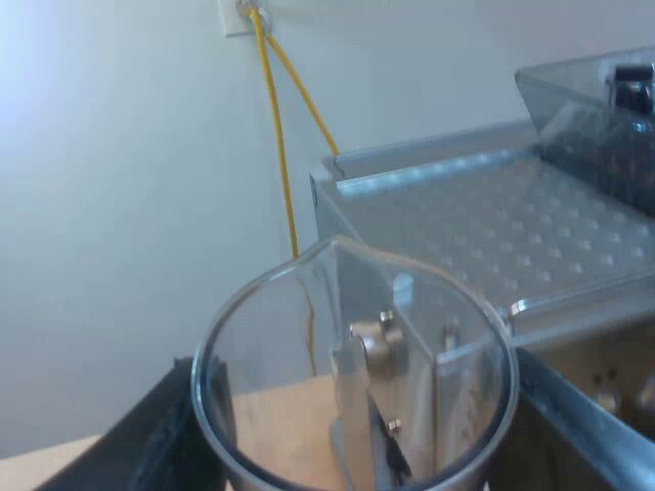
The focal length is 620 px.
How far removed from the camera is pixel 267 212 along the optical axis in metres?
1.16

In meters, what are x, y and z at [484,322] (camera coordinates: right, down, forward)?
(0.027, 0.011, 0.111)

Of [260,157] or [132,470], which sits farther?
[260,157]

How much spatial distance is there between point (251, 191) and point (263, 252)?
117 mm

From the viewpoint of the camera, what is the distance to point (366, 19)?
42.96 inches

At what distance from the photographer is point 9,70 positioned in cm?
98.2

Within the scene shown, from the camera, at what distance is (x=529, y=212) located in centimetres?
38.4

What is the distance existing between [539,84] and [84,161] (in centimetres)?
86.1

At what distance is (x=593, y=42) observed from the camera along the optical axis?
1191mm

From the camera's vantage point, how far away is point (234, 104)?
3.565ft

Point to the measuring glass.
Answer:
(353, 378)

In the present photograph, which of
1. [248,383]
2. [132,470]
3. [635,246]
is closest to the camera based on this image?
[132,470]

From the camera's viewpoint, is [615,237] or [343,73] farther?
[343,73]

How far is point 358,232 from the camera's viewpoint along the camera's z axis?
38.2 centimetres

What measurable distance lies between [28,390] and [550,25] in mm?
1188

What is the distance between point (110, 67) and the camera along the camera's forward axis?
40.08 inches

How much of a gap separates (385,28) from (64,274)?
715mm

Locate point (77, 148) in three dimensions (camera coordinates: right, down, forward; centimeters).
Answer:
(-43.3, -18.8, 104.9)
